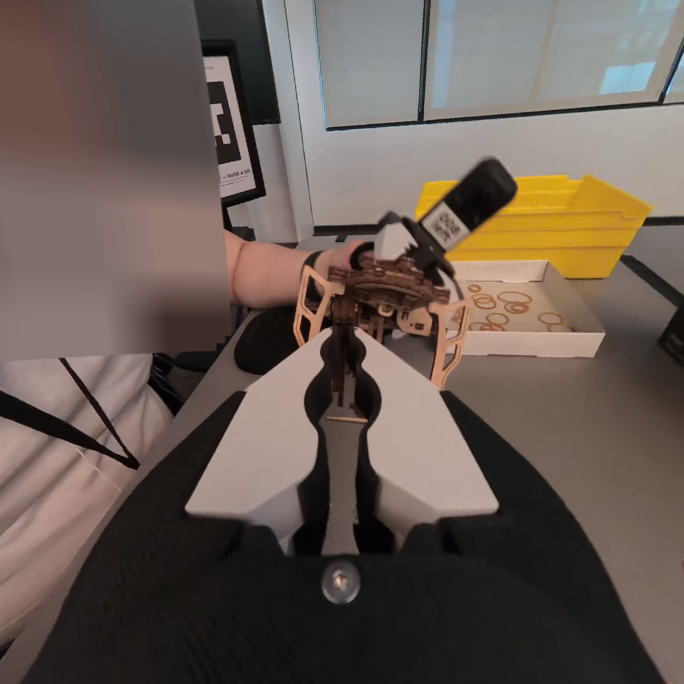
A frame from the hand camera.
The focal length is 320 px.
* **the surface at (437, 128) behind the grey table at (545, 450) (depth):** 84.9 inches.
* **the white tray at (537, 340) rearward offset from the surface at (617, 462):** 3.6 inches.
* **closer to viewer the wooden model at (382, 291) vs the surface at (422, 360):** The wooden model at (382, 291).
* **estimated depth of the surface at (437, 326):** 5.5 inches.
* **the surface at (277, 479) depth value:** 2.7 inches.
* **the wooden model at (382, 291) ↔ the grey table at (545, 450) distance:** 9.3 inches.
